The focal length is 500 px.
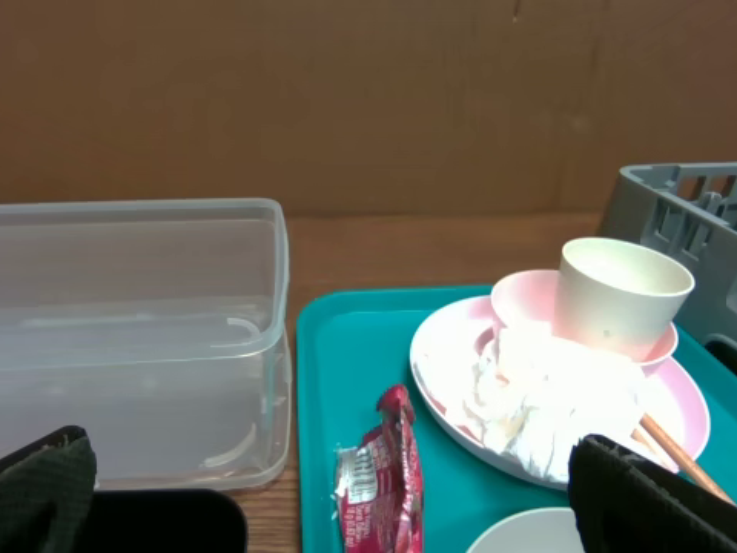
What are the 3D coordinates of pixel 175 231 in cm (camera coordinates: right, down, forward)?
(-14.7, -3.4, 36.9)

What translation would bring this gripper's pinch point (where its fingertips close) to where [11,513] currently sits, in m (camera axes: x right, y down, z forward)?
(-0.044, 0.000, -0.027)

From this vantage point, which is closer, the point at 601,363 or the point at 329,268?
the point at 601,363

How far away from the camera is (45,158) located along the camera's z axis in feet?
1.807

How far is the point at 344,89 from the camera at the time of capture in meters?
0.549

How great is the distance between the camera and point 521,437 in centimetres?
26.1

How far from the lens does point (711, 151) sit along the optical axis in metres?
0.640

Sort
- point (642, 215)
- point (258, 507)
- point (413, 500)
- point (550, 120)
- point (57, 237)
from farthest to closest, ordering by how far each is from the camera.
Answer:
1. point (550, 120)
2. point (642, 215)
3. point (57, 237)
4. point (258, 507)
5. point (413, 500)

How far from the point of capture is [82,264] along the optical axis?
375 millimetres

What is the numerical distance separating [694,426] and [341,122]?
43.3 centimetres

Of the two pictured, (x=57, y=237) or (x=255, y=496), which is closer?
(x=255, y=496)

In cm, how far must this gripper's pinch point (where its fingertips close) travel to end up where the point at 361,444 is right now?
21.3

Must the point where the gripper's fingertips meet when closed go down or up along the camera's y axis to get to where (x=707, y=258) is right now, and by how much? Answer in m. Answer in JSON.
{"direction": "up", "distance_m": 0.047}

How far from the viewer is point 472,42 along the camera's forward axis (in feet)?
1.774

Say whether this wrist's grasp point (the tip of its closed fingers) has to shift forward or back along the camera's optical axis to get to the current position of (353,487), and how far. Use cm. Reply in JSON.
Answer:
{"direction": "forward", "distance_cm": 18.0}

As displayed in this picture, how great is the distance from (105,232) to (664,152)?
634 millimetres

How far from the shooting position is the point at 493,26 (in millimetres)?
536

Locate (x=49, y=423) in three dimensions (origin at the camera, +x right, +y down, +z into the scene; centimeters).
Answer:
(-16.4, 7.6, 24.4)

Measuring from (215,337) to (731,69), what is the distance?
63.9cm

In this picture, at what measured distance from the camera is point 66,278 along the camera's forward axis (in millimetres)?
382

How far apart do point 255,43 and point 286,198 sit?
0.175 m

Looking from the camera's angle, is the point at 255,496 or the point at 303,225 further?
the point at 303,225

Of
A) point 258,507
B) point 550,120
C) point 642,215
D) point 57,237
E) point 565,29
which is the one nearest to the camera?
point 258,507

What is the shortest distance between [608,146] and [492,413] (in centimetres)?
46.1

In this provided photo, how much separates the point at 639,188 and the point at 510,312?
200 mm

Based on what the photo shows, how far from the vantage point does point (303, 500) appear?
25.9 cm

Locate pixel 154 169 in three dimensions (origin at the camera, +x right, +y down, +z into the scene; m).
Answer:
(-0.252, -0.126, 0.570)
